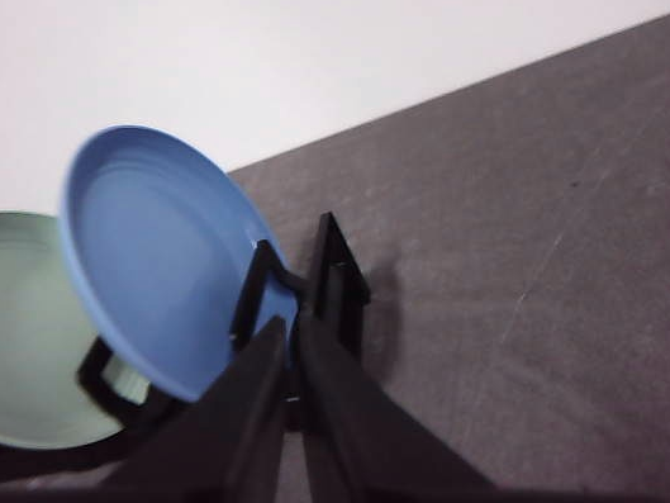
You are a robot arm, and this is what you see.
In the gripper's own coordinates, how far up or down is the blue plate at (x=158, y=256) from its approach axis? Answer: 10.1 cm down
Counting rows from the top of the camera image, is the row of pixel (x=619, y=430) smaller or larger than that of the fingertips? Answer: larger
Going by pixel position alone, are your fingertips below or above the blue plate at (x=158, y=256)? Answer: below
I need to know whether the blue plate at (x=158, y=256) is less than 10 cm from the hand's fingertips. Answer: no
